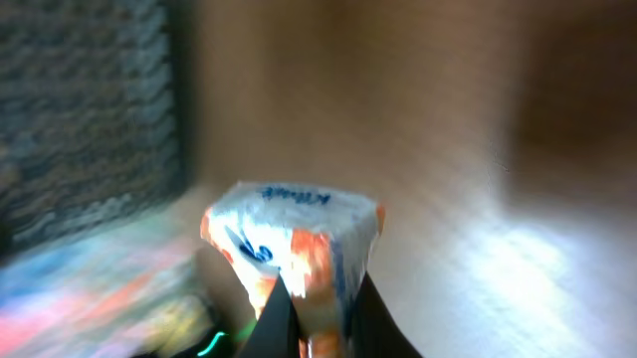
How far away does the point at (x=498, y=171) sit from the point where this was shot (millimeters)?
140mm.
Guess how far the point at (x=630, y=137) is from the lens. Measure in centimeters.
10.5cm.
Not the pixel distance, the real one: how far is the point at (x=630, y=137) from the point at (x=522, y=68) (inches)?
1.7in.
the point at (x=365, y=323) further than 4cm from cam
Yes.
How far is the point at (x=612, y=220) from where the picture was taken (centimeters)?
11.2cm.
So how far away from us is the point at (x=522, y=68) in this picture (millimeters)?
125mm.
